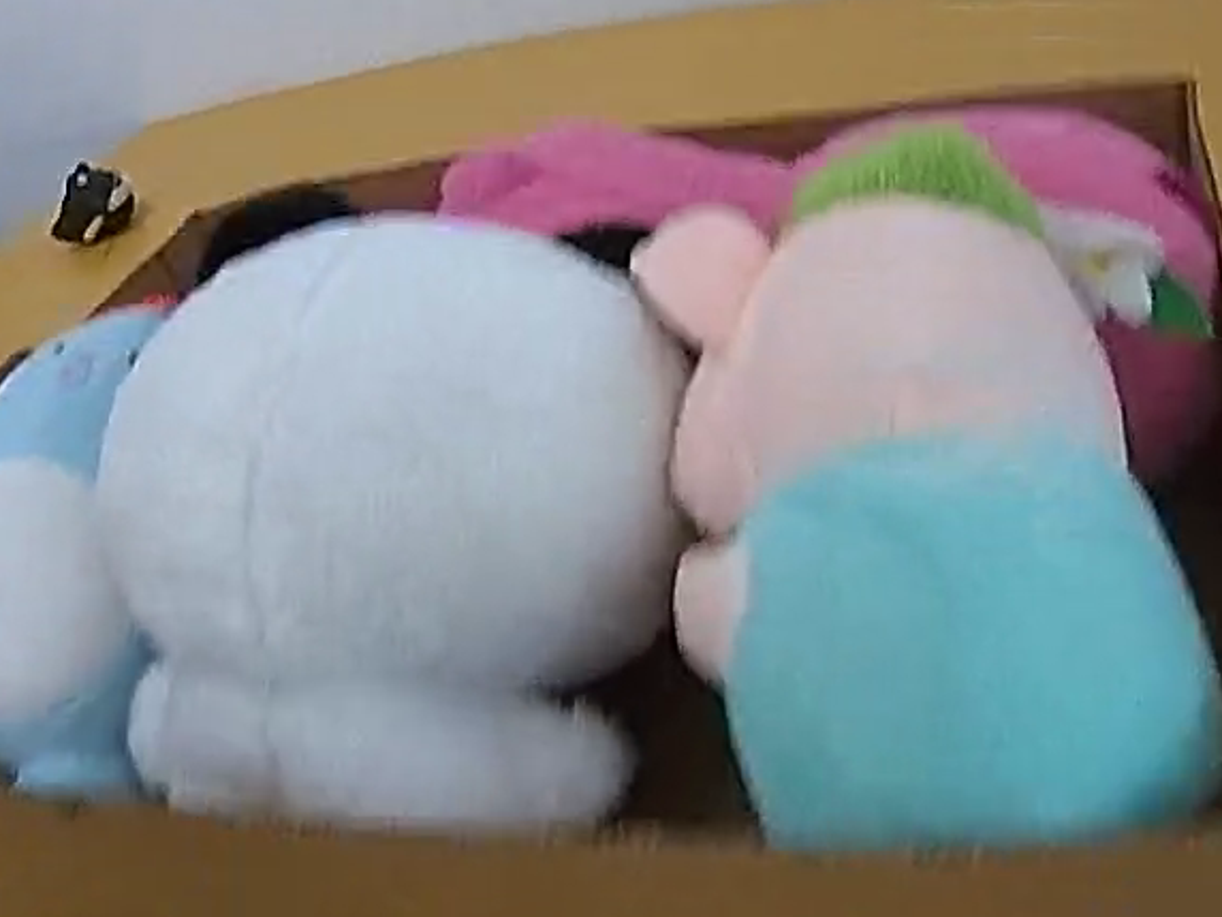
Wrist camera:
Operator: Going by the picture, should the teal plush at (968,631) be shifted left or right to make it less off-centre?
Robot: Left.
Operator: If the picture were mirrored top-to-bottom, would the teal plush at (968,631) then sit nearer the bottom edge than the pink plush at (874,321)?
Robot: No.
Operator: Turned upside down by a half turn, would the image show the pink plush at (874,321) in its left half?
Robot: Yes.
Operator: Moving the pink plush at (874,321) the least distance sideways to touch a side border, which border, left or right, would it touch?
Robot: Right.
